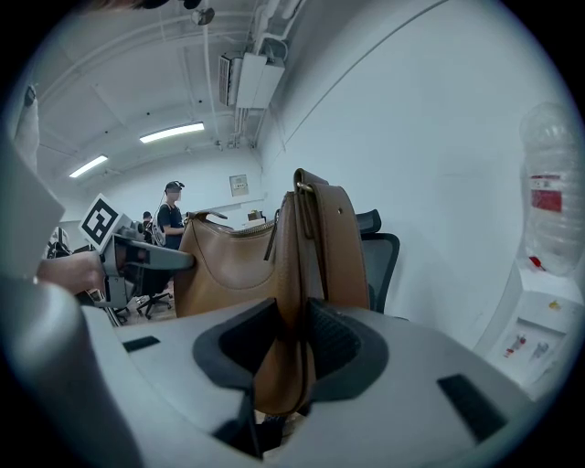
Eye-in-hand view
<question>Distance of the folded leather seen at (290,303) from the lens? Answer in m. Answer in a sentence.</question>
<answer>From the viewpoint of this photo, the folded leather seen at (290,303) is 0.095 m away.</answer>
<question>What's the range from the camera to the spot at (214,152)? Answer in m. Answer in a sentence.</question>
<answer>The estimated depth of the spot at (214,152) from the camera is 3.066 m.</answer>
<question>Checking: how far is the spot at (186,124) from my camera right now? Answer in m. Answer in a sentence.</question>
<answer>In this image, the depth of the spot at (186,124) is roughly 1.533 m.</answer>
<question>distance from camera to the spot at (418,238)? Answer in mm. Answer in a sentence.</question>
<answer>The spot at (418,238) has a depth from the camera of 631 mm.</answer>
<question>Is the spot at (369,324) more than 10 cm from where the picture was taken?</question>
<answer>no</answer>
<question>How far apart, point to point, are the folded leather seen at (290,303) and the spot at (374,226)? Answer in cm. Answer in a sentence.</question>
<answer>In the real scene, the folded leather seen at (290,303) and the spot at (374,226) are separated by 70.7 cm, point to point.</answer>
